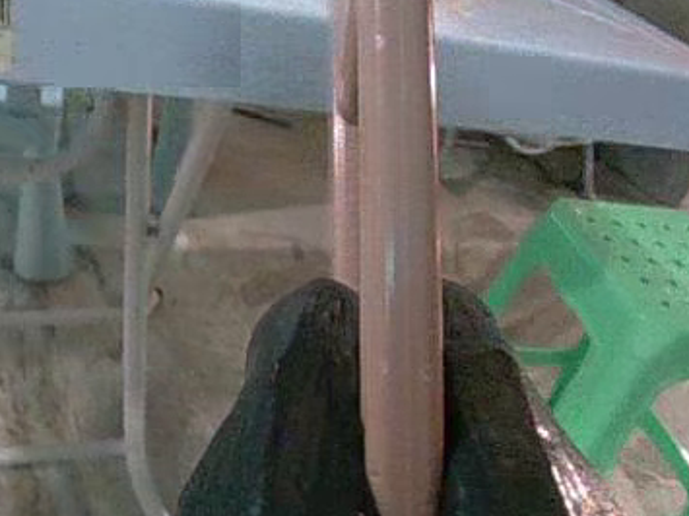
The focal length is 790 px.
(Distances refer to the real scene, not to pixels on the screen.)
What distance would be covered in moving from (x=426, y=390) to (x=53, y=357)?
3.589ft

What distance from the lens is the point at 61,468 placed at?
37.90 inches

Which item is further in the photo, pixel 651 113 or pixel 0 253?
pixel 0 253

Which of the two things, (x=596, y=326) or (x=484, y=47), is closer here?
(x=484, y=47)

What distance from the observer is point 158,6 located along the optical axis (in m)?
0.267

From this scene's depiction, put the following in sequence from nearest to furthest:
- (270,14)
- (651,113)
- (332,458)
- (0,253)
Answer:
(332,458) → (270,14) → (651,113) → (0,253)

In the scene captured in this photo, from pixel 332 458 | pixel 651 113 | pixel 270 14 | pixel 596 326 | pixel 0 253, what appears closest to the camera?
pixel 332 458

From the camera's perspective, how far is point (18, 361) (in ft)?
3.436

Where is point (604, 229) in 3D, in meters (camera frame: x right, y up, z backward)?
(0.298, 0.032, -0.928)

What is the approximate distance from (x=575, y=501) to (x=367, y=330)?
0.021 meters

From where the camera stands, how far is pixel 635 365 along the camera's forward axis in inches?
31.32

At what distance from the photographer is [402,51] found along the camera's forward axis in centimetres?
7.2

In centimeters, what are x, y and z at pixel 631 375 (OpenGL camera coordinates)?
(28.3, -11.6, -79.7)

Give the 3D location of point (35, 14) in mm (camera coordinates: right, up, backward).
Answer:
(-101, 79, -253)

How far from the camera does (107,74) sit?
0.890 feet

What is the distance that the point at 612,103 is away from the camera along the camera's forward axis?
366 mm

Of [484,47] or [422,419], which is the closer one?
[422,419]

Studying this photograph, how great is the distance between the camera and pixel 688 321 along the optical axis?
81.4cm

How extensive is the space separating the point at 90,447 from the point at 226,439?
0.859m

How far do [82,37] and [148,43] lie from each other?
2.2 cm

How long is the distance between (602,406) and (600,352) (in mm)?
55

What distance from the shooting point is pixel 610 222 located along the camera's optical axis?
3.117ft
